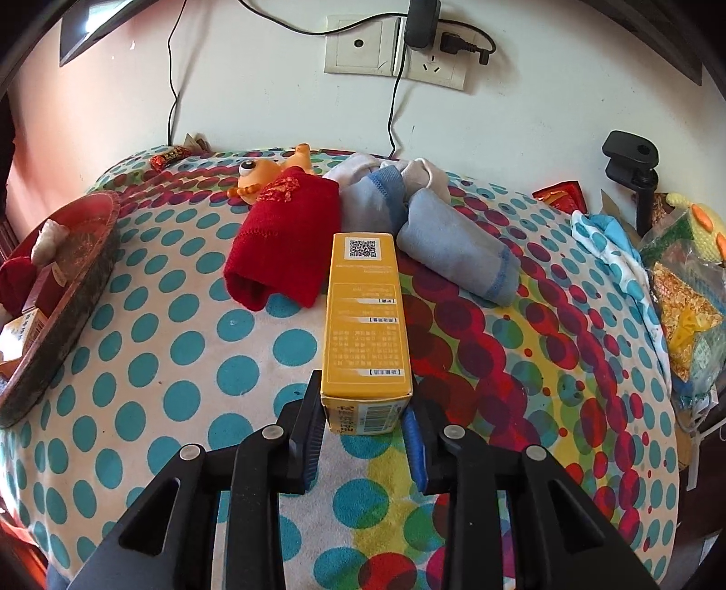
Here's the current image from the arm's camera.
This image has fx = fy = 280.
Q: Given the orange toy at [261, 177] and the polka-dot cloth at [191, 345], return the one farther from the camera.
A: The orange toy.
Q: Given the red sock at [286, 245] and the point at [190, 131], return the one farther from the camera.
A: The point at [190, 131].
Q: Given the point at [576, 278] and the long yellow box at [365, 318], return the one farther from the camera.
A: The point at [576, 278].
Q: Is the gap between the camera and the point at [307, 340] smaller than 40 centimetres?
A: Yep.
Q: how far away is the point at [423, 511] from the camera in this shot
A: Roughly 9.9 centimetres.
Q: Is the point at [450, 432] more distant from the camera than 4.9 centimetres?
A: Yep.
